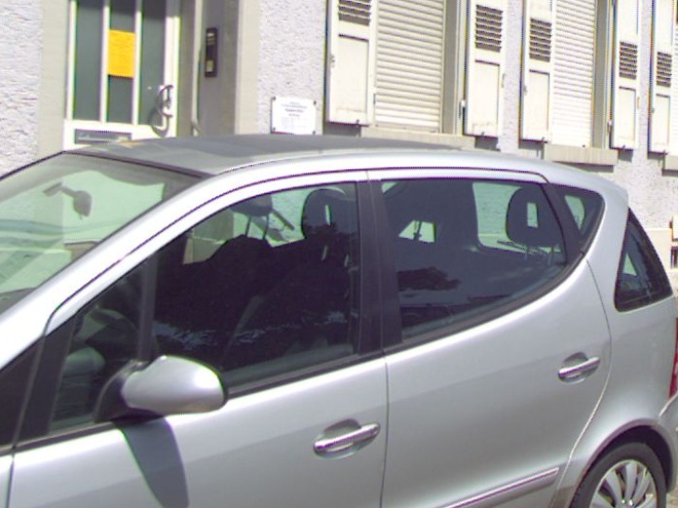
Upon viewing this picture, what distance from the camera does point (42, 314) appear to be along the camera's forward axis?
3.74 m

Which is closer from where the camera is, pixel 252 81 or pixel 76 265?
pixel 76 265

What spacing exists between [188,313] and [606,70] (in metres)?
7.73

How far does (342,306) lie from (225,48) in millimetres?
3194

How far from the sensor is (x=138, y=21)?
7300 millimetres

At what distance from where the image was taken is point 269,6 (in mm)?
7287

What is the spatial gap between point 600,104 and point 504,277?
7283mm

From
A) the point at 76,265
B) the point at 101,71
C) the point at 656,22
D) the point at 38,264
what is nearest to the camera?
the point at 76,265

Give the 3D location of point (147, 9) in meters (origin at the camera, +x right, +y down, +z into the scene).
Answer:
(-1.52, -1.89, 8.29)

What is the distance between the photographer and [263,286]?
12.1 ft

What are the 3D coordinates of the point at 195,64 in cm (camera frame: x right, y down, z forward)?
(-101, -132, 744)

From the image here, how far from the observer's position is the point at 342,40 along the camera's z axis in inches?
304

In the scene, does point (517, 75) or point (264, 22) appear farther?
point (517, 75)

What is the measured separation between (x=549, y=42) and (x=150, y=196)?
7.57 metres

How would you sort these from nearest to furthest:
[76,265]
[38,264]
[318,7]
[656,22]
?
[76,265]
[38,264]
[318,7]
[656,22]

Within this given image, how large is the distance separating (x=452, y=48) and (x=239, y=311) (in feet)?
18.4

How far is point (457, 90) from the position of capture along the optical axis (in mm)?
8895

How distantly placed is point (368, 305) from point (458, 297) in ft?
2.13

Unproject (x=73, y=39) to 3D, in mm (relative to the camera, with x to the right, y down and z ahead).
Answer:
(-1749, -1388, 6983)

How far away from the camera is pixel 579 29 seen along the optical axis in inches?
410

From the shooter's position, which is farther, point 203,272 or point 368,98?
point 368,98

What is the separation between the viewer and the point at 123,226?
265 centimetres

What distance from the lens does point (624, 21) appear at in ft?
35.0
